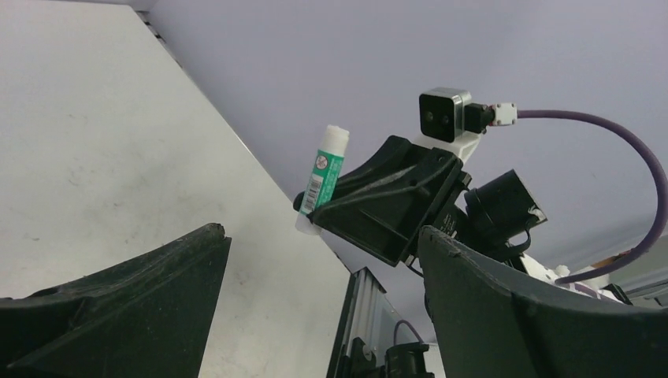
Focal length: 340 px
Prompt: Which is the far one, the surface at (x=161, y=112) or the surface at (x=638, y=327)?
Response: the surface at (x=161, y=112)

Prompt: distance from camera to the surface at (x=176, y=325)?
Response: 102 millimetres

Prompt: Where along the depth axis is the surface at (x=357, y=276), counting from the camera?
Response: 849 millimetres

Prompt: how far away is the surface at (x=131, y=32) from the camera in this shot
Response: 590 millimetres

